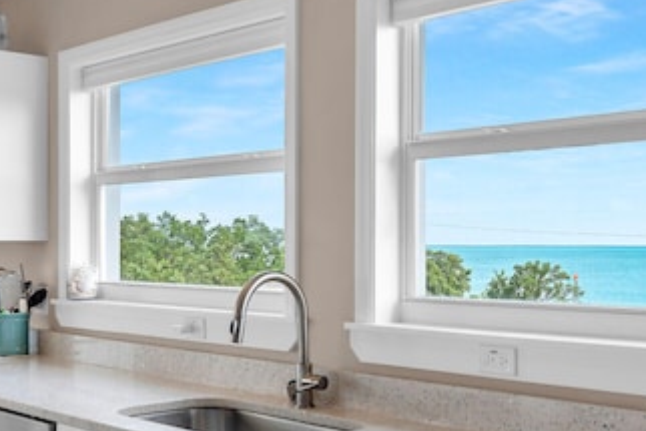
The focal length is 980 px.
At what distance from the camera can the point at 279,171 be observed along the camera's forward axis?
318cm

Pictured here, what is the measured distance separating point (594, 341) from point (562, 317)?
0.57ft

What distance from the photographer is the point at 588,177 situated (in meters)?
2.41

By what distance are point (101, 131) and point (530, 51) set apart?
2.02 meters

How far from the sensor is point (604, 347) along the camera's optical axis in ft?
7.12

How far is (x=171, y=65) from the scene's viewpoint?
11.3ft

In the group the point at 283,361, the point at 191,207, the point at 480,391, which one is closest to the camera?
the point at 480,391

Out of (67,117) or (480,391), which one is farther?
(67,117)

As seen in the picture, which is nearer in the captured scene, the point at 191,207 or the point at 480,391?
the point at 480,391

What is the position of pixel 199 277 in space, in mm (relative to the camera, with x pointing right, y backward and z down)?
(-446, -3522, 225)

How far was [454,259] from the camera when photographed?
2.69m

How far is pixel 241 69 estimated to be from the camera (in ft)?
11.1

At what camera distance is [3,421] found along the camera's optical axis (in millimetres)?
2909

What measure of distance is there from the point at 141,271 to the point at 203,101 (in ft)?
2.39

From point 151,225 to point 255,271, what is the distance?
660mm

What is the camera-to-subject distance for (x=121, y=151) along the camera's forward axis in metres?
3.92

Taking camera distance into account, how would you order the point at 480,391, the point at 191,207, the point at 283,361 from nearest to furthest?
the point at 480,391
the point at 283,361
the point at 191,207

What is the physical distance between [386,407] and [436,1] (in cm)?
110

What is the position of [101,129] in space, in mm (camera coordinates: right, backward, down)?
(-897, -3960, -349)

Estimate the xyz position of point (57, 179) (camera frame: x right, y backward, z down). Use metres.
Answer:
(-1.08, -3.97, -0.15)

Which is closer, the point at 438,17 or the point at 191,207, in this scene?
the point at 438,17

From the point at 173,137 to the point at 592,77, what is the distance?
1.76 metres

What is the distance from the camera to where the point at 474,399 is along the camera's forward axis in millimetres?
2427
